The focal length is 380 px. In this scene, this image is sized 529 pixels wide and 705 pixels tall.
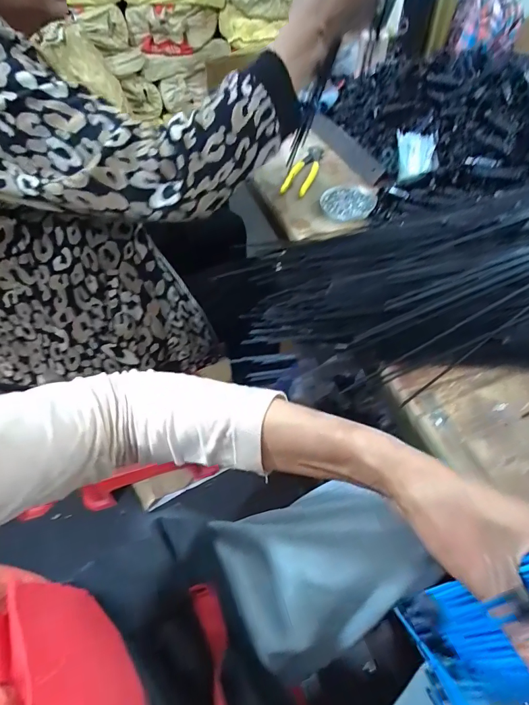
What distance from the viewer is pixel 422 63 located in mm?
740

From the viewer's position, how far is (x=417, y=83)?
2.365ft

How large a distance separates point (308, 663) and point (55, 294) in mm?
569

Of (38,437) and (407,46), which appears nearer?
(38,437)

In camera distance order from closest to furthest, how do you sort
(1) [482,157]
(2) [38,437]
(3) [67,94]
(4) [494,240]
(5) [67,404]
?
(2) [38,437] < (5) [67,404] < (3) [67,94] < (4) [494,240] < (1) [482,157]

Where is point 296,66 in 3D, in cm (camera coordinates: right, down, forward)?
(3.8, -34.1, 45.4)

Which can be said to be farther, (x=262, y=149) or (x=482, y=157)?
(x=482, y=157)

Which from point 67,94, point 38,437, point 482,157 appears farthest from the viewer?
point 482,157

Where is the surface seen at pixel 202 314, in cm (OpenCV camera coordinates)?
(-11.2, -6.9, 68.5)

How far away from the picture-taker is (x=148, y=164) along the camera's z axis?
39.1cm

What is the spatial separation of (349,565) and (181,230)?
2.680 feet

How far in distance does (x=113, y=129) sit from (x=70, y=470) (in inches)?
12.83

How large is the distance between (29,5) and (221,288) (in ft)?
1.422

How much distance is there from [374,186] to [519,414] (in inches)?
17.52

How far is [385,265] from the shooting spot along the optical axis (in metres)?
0.455

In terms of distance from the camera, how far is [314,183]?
67.4 centimetres

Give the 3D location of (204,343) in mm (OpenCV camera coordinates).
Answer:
(-110, -17, 704)

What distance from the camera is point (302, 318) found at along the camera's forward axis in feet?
1.448

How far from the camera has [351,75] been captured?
0.865 metres

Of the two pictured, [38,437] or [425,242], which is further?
[425,242]

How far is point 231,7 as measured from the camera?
5.277ft

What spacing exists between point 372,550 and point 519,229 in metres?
0.410

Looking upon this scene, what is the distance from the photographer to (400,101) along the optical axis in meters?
0.740
